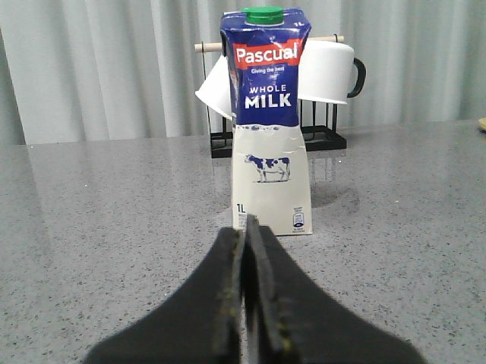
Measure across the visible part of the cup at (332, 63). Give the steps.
Real span ≈ 8.7 cm
Edge pixels: (328, 102), (335, 42)
Span in the image = √((335 − 328)² + (102 − 42)²) = 60 px
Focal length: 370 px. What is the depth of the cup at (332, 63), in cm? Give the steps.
Depth = focal length × real span ÷ span in the image = 370 × 8.7 ÷ 60 = 53.6 cm
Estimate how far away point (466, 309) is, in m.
0.245
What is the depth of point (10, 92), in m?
0.748
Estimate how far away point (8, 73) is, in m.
0.739
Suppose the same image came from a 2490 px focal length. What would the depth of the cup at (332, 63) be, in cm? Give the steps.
Depth = focal length × real span ÷ span in the image = 2490 × 8.7 ÷ 60 = 361.1 cm
